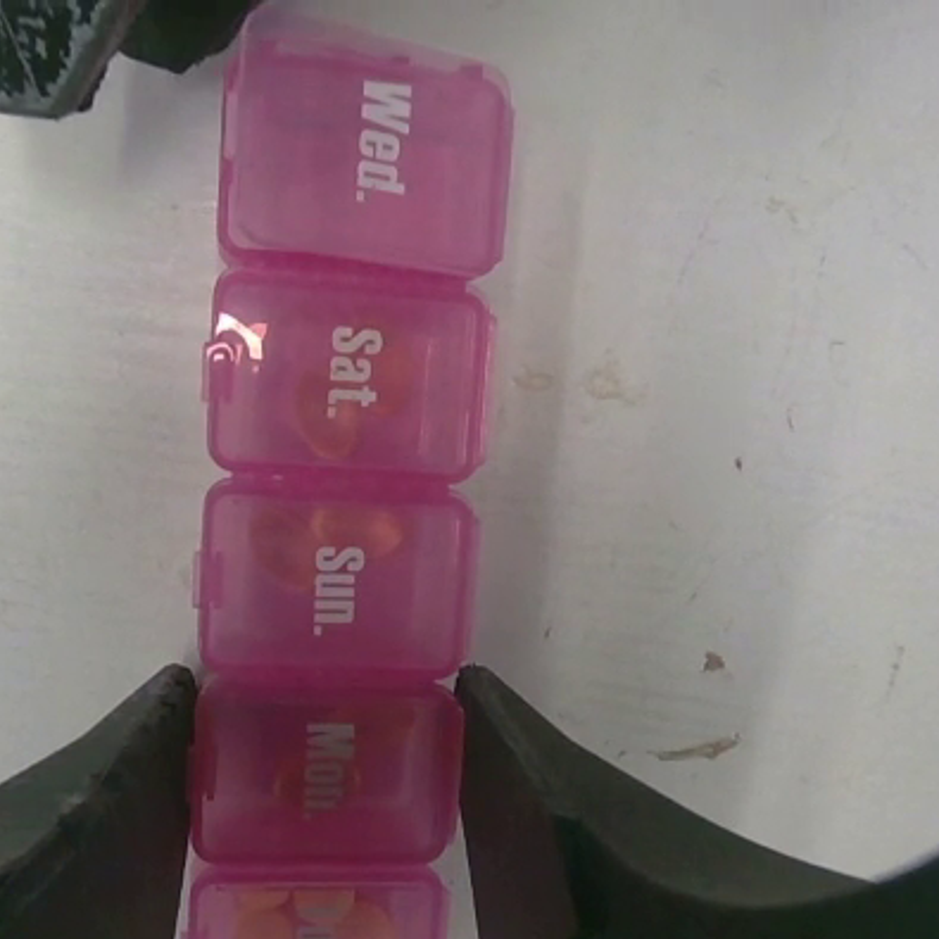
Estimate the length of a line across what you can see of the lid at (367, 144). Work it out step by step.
Actual span ≈ 3.9 cm
Endpoints: (225, 134), (509, 155)
Span in pixels = √((509 − 225)² + (155 − 134)²) = 285 px
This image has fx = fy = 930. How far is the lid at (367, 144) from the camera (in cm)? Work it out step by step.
Depth = focal length × actual span / span in pixels = 930 × 3.9 / 285 = 12.7 cm
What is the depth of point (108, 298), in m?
0.14
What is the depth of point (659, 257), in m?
0.15
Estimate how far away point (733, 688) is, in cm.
16.6
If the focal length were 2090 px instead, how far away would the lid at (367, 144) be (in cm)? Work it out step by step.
Depth = focal length × actual span / span in pixels = 2090 × 3.9 / 285 = 28.6 cm
